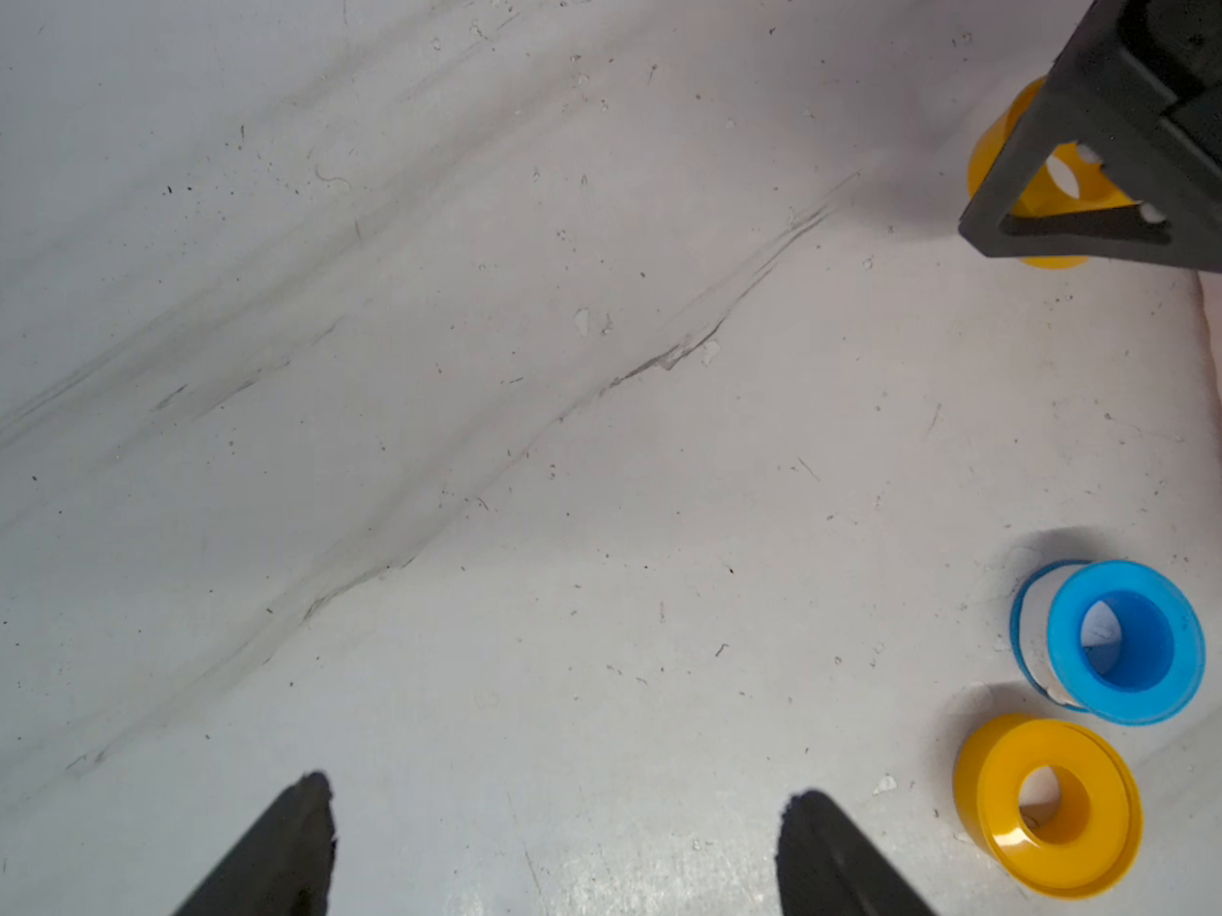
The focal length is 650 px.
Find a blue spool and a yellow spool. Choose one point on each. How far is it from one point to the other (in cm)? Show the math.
Blue spool: at (1131, 682), depth ~ 23.7 cm
Yellow spool: at (1067, 856), depth ~ 22.7 cm
Difference across the image ~ 6.2 cm
Depth difference = 23.7 - 22.7 = 1.0 cm
Distance = sqrt(difference across the image**2 + depth difference**2) = sqrt(6.2**2 + 1.0**2) = 6.3 cm
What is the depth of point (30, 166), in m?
0.30
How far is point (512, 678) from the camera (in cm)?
26.0
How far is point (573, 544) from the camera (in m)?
0.27
